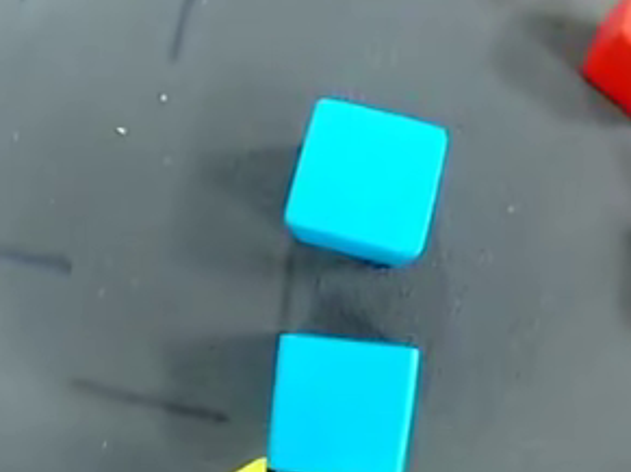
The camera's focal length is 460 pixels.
[request] How far does the camera sit from the spot at (x=194, y=14)?
A. 29 cm B. 14 cm
[reply] B
[request] What's the distance from my viewpoint to the spot at (x=436, y=354)?
A. 6 cm B. 8 cm C. 17 cm D. 12 cm
[reply] D
[request] Measure the spot at (x=239, y=109) to the spot at (x=335, y=269), straight line.
A. 23 cm B. 11 cm C. 6 cm
[reply] C
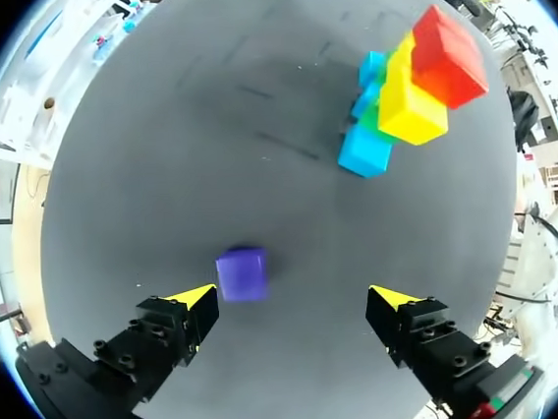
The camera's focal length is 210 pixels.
[request] How far does the camera sit from the spot at (x=466, y=192)?
A. 17 cm B. 24 cm C. 11 cm D. 35 cm
[reply] A
[request] What's the distance from my viewpoint to the spot at (x=283, y=385)?
A. 16 cm B. 4 cm C. 6 cm D. 9 cm
[reply] A
[request] Measure the spot at (x=451, y=276) to the spot at (x=389, y=167), straight line.
A. 4 cm B. 2 cm C. 15 cm D. 7 cm
[reply] C
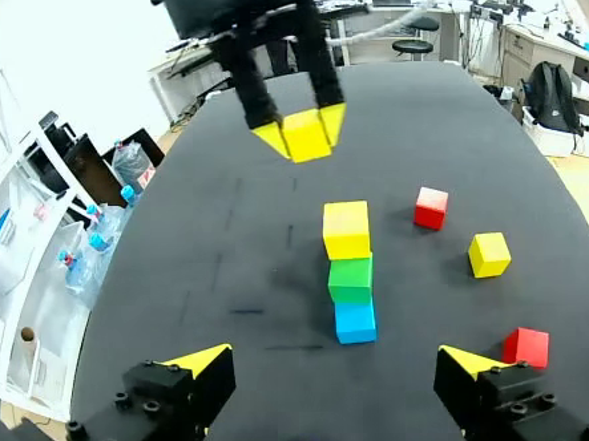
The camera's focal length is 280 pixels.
[request] How far does the camera sit from the spot at (x=472, y=128)?
A. 135 cm B. 258 cm C. 70 cm D. 37 cm
[reply] D
[request] What's the distance from my viewpoint to the spot at (x=204, y=257)?
A. 32 cm B. 54 cm
[reply] A
[request] Measure the spot at (x=424, y=435) to the spot at (x=541, y=222), straight line.
A. 26 cm B. 17 cm C. 41 cm
[reply] A
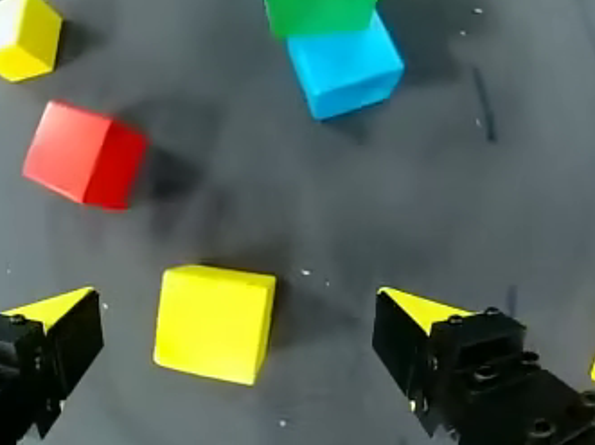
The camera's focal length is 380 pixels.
[request] How far does the camera sit from the spot at (x=518, y=58)?
A. 6 cm B. 4 cm C. 13 cm D. 9 cm
[reply] C
[request] What's the distance from my viewpoint to the spot at (x=419, y=429)?
A. 3 cm B. 13 cm C. 6 cm
[reply] B
[request] Measure the spot at (x=419, y=429) to the spot at (x=72, y=332), straight line.
A. 2 cm B. 13 cm C. 4 cm D. 7 cm
[reply] B
